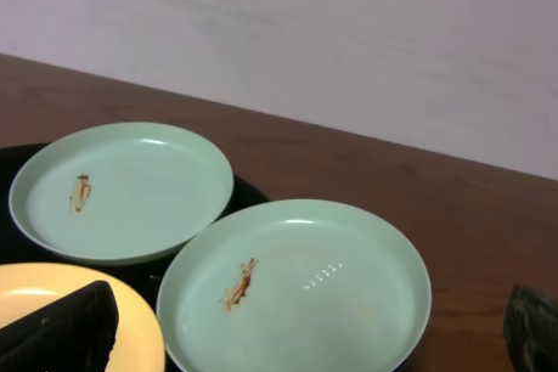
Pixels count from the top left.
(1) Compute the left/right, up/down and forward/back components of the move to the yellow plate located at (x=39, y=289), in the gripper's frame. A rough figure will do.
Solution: left: 7 in, down: 4 in, forward: 5 in
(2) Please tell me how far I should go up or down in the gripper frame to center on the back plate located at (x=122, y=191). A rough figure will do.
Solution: down: 4 in
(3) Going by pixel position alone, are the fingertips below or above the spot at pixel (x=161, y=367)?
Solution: above
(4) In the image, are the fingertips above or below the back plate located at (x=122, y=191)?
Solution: below
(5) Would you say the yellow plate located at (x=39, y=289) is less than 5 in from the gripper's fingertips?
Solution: no
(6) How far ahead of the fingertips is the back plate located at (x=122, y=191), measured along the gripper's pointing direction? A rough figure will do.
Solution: ~10 in
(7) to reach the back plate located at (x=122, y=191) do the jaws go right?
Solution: no
